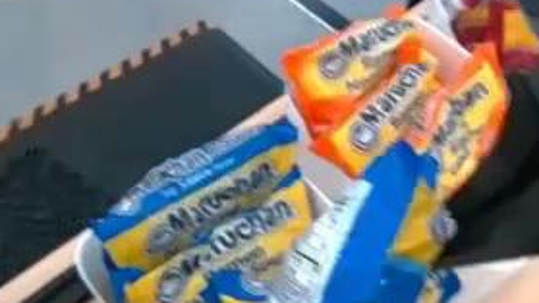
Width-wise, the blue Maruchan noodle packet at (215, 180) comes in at 4 centimetres.
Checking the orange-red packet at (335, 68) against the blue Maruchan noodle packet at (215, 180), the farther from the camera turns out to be the orange-red packet.
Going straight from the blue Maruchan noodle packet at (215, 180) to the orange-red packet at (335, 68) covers 12 centimetres.
